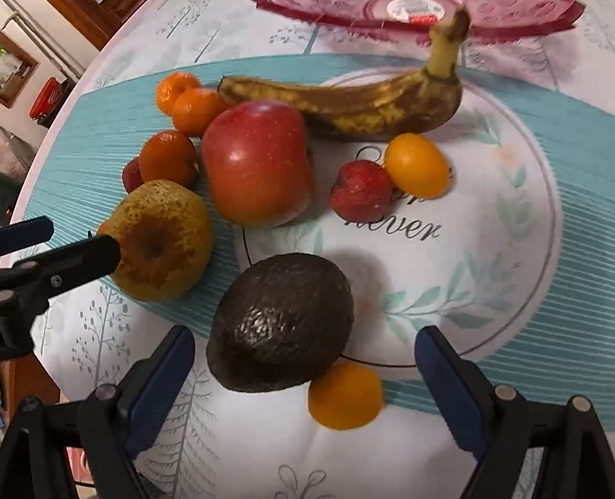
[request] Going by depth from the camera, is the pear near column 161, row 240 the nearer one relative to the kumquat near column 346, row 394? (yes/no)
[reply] no
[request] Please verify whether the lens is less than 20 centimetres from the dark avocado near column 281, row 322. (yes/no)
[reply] yes
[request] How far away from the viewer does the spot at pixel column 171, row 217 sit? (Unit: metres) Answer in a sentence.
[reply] In camera coordinates, the spot at pixel column 171, row 217 has a depth of 0.145 metres.
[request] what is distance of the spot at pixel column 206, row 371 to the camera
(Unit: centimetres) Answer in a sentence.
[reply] From where the picture was taken, the spot at pixel column 206, row 371 is about 16.8 centimetres away.
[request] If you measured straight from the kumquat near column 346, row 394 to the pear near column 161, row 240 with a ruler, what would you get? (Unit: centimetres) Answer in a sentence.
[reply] The estimated distance from the pear near column 161, row 240 to the kumquat near column 346, row 394 is 11.6 centimetres.
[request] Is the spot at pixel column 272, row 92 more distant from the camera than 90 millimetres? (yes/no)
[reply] yes
